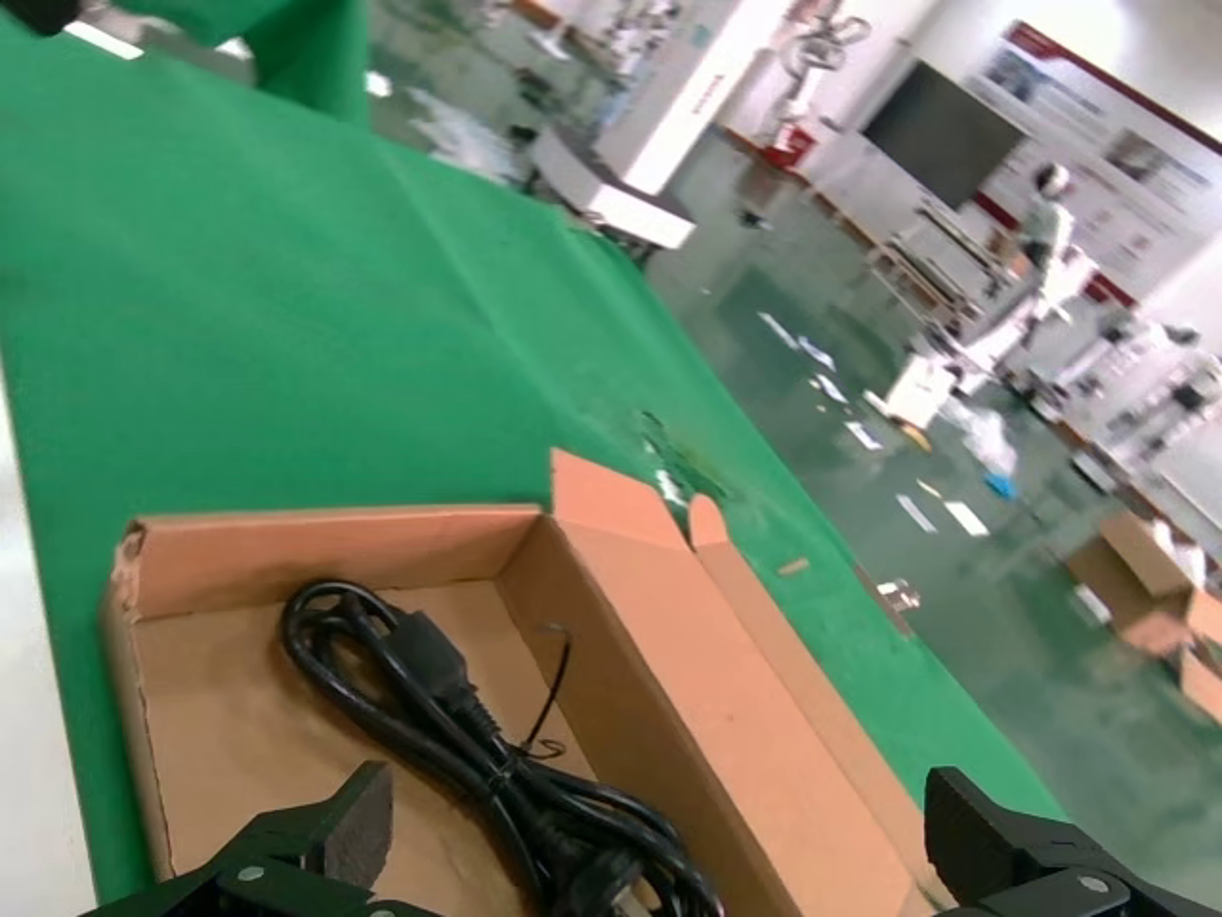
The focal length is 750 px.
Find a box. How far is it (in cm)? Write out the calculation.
Pixel: (1156, 606)
Edge pixels: (1112, 625), (1175, 566)
Size in pixels = √((1175 − 1112)² + (625 − 566)²) = 86 px
Real size ≈ 38.5 cm
Distance = focal length × real size / size in pixels = 750 × 38.5 / 86 = 335.8 cm
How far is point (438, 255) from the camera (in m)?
0.59
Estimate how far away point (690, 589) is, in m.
0.45
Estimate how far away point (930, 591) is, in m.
2.68
